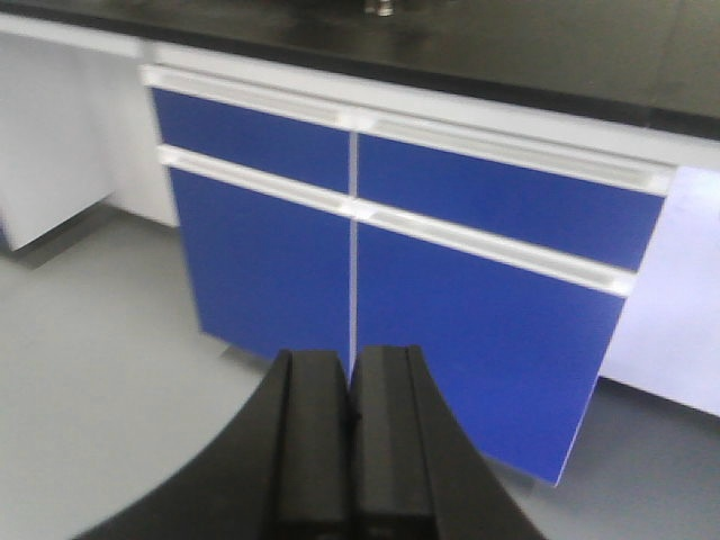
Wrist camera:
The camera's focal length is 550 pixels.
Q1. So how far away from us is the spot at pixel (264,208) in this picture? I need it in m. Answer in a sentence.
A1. The distance from the camera to the spot at pixel (264,208) is 0.923 meters.

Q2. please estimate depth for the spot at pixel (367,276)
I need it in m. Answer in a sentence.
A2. Seen from the camera, the spot at pixel (367,276) lies at a depth of 0.895 meters.

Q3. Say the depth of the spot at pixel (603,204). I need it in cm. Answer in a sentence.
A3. The z-distance from the camera to the spot at pixel (603,204) is 65.1 centimeters.

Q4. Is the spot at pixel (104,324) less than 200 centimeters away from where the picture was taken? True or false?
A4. True

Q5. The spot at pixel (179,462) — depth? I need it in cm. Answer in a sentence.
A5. The estimated depth of the spot at pixel (179,462) from the camera is 105.8 centimeters.

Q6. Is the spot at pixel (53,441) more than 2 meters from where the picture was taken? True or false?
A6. False

